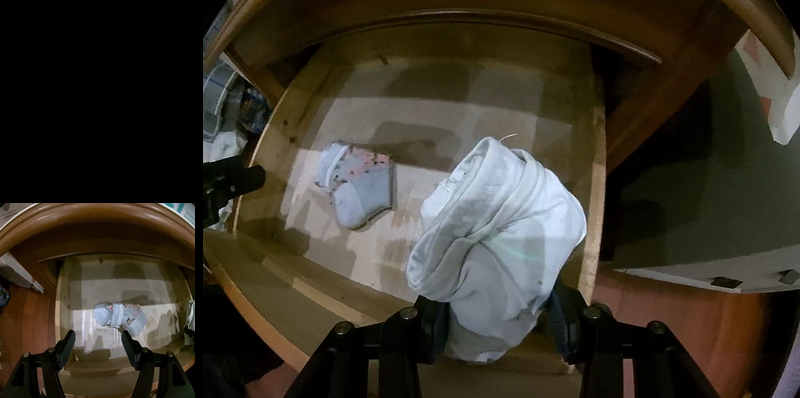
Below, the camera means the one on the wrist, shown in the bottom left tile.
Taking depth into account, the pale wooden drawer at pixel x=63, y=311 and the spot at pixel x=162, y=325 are 24.8 centimeters apart.
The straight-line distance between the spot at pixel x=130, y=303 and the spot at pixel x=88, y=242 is 17.3 centimeters.
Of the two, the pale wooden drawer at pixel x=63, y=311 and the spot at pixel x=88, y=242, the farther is the pale wooden drawer at pixel x=63, y=311.
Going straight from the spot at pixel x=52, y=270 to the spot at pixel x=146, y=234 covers 17.0 centimeters.
